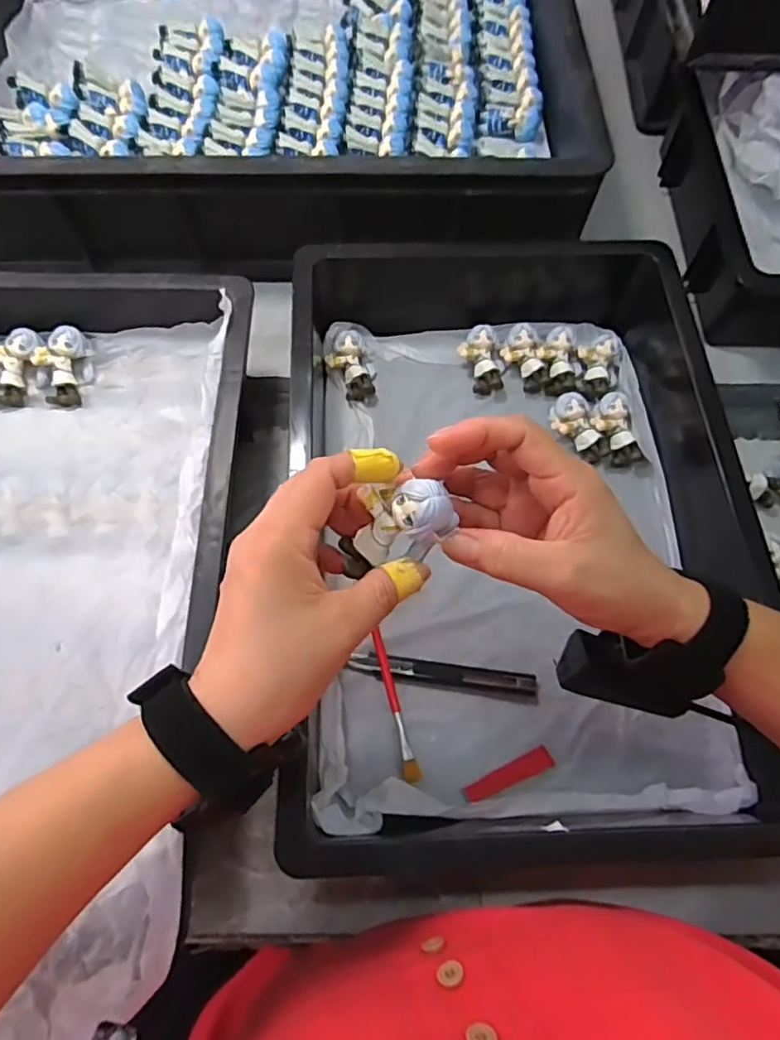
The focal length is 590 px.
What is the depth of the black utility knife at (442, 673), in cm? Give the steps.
Opposite edges: (349, 660), (538, 690)
Actual size parallel to the image plane ≈ 13.8 cm
Size in the image = √((538 - 349)² + (690 - 660)²) = 191 px
Distance from the camera = focal length · actual size / size in the image = 590 · 13.8 / 191 = 42.6 cm
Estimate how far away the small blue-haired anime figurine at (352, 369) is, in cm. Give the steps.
Opposite edges: (338, 322), (360, 404)
Actual size parallel to the image plane ≈ 7.6 cm
Size in the image = √((360 - 338)² + (404 - 322)²) = 85 px
Distance from the camera = focal length · actual size / size in the image = 590 · 7.6 / 85 = 52.8 cm
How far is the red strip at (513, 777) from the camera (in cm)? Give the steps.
Opposite edges: (465, 799), (550, 753)
Actual size parallel to the image plane ≈ 6.5 cm
Size in the image = √((550 - 465)² + (799 - 753)²) = 97 px
Distance from the camera = focal length · actual size / size in the image = 590 · 6.5 / 97 = 39.5 cm
